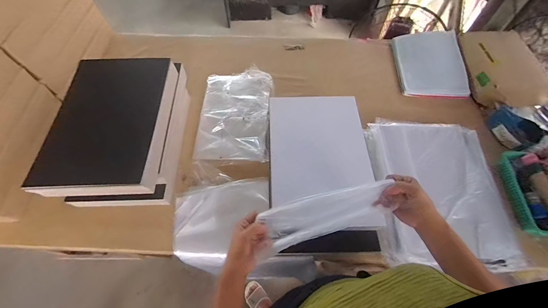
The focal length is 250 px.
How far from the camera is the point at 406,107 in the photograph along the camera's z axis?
0.942 meters

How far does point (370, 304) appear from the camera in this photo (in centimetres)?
27.4

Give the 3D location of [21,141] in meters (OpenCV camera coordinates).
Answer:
(-0.727, -0.035, 0.717)

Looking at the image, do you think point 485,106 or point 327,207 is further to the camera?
point 485,106

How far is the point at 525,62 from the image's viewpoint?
0.931 metres

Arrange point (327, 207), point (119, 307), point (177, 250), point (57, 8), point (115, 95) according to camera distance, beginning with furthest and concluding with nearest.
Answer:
point (119, 307)
point (57, 8)
point (115, 95)
point (177, 250)
point (327, 207)

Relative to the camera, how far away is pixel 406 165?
736 mm

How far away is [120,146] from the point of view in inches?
28.57

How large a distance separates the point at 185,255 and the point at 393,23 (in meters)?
1.388

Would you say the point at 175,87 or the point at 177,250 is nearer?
the point at 177,250

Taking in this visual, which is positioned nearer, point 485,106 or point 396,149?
point 396,149

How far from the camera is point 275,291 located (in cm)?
142.7

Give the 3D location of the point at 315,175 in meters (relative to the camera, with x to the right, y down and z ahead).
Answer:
(0.142, 0.075, 0.844)

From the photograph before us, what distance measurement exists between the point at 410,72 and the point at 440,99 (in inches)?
8.15

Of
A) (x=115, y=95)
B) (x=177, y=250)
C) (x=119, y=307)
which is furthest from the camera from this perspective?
(x=119, y=307)

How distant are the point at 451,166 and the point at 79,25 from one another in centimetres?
134.6

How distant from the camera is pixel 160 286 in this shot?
4.753ft

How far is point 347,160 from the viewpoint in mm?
792

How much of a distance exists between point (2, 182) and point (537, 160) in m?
1.499

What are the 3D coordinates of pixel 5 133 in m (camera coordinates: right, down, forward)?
(-0.729, -0.056, 0.677)

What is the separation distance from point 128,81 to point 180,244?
0.495m

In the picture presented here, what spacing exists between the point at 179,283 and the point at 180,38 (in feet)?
4.311

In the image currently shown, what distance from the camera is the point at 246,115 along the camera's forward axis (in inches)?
32.62
